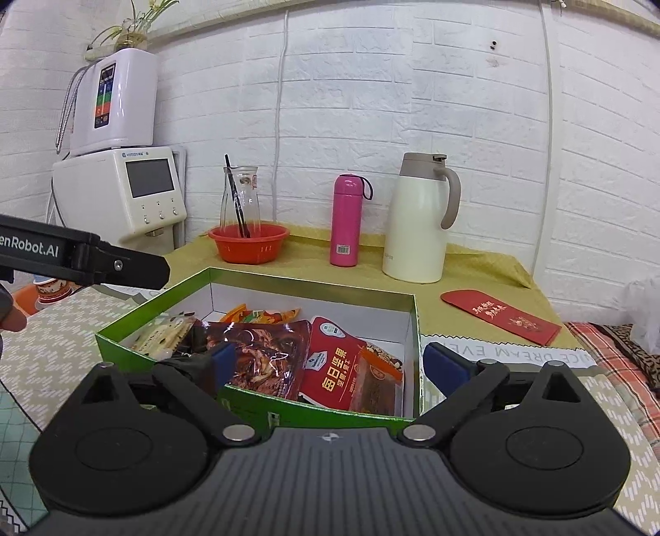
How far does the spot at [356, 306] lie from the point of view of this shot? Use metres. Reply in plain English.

From the lens, the spot at [356, 306] is about 0.377 m away.

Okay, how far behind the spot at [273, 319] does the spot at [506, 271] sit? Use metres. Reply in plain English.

The front-to-back separation from the spot at [273, 319] back to the spot at [506, 271] is 0.272 m.

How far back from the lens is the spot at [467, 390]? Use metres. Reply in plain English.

In this image, the depth of the spot at [467, 390] is roughly 0.075 m.

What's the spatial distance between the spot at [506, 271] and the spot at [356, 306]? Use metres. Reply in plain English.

From the spot at [506, 271] to the spot at [356, 306] it is 0.460 m.

